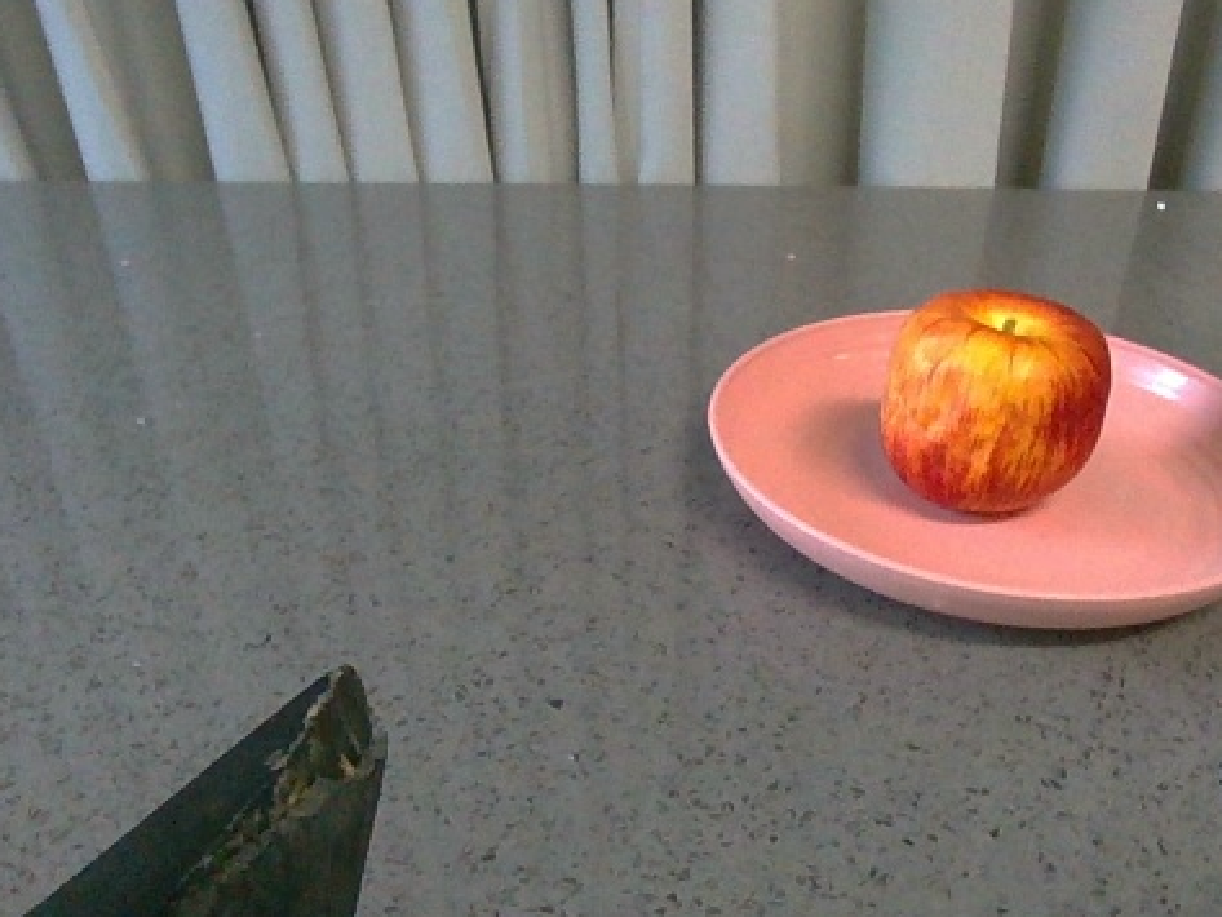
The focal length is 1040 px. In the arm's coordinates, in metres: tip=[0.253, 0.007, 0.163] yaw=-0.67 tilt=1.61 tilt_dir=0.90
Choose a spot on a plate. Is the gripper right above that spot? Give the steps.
Plate: at (1194, 494)
Spot straight below the gripper: below the picture
Gap right in the picture ≈ 0.164 m
Gap up in the picture ≈ 0.222 m
Picture right, in the arm's axes = (cos(yaw), sin(yaw)) = (cos(-0.67), sin(-0.67)) = (0.784, -0.621)
Picture up, in the arm's axes = (-sin(yaw), cos(yaw)) = (0.621, 0.784)
Move = gap right × picture right + gap up × picture up = 0.164 × (0.784, -0.621) + 0.222 × (0.621, 0.784) = (0.266, 0.072) m
Target = tip + move = (0.253, 0.007) + (0.266, 0.072) = (0.519, 0.079) m
Length of the move = √(0.266² + 0.072²) = 0.276 m
Lined up (within 0.02 m)? 0.276 ≥ 0.02, so no
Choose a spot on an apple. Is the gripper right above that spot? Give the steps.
Apple: at (998, 373)
Spot straight below the gripper: below the picture
Gap right in the picture ≈ 0.083 m
Gap up in the picture ≈ 0.198 m
Picture right, in the arm's axes = (cos(yaw), sin(yaw)) = (cos(-0.67), sin(-0.67)) = (0.784, -0.621)
Picture up, in the arm's axes = (-sin(yaw), cos(yaw)) = (0.621, 0.784)
Move = gap right × picture right + gap up × picture up = 0.083 × (0.784, -0.621) + 0.198 × (0.621, 0.784) = (0.188, 0.104) m
Target = tip + move = (0.253, 0.007) + (0.188, 0.104) = (0.441, 0.111) m
Length of the move = √(0.188² + 0.104²) = 0.215 m
Lined up (within 0.02 m)? 0.215 ≥ 0.02, so no
